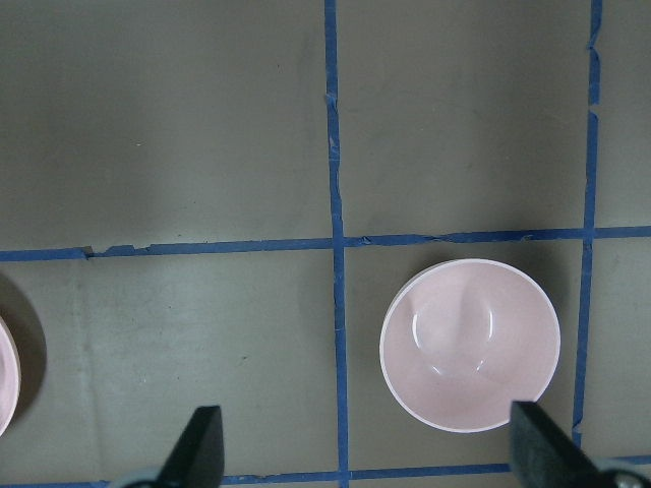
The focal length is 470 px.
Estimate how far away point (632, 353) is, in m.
0.47
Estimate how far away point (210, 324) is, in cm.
44.8
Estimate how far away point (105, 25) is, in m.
0.41
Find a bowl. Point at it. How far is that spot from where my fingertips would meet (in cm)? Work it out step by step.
Where the fingertips would meet: pixel (363, 417), depth ≈ 16.0 cm
Bowl: pixel (470, 347), depth ≈ 45.6 cm
Forward = object depth − fingertip depth = 45.6 − 16.0 = 29.6 cm
Right of the fingertips ≈ 12.4 cm
Down from the fingertips ≈ 4.3 cm
Straight-line distance = √(forward² + right² + down²) = √(29.6² + 12.4² + 4.3²) = 32.4 cm
